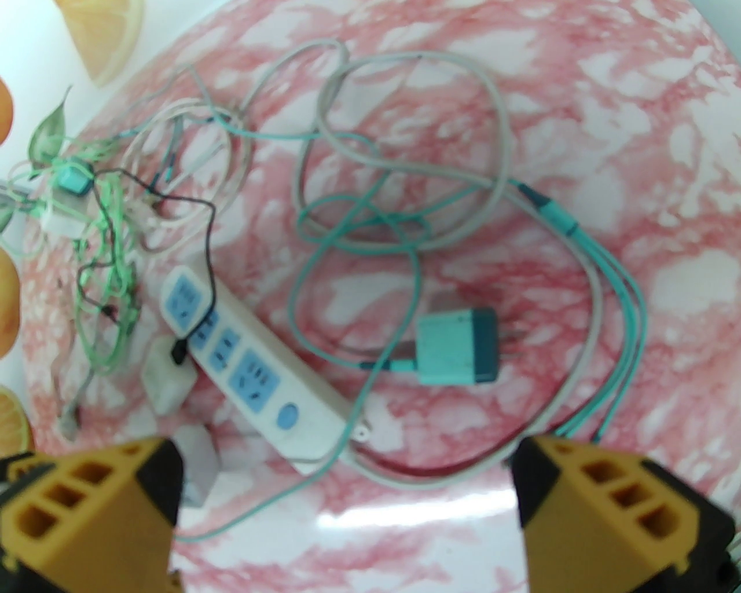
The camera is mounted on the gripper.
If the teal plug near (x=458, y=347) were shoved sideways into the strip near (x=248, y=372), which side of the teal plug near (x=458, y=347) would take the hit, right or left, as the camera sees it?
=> Left
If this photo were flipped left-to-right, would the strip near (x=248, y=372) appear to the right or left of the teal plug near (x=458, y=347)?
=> Right
